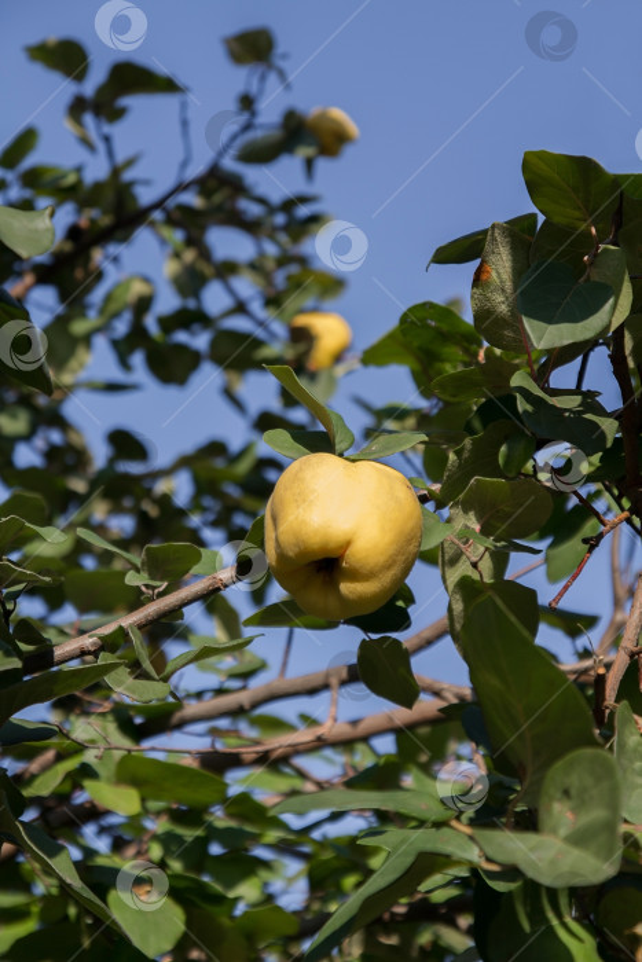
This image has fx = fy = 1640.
If I'm looking through this camera, how far away is the green leaf @ (x=521, y=694)? From the lens, the green leaf @ (x=521, y=694) is about 68 cm away.
